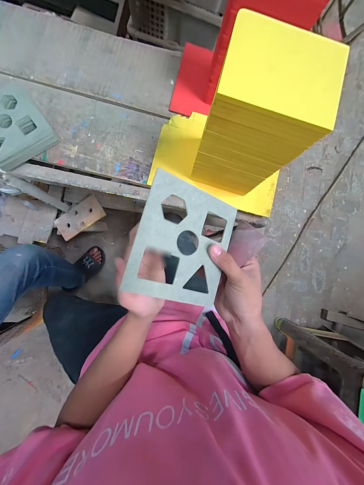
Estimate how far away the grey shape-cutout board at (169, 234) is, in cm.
22.6
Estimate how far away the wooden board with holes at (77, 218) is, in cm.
72.6
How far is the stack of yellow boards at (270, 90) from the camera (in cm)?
32.9
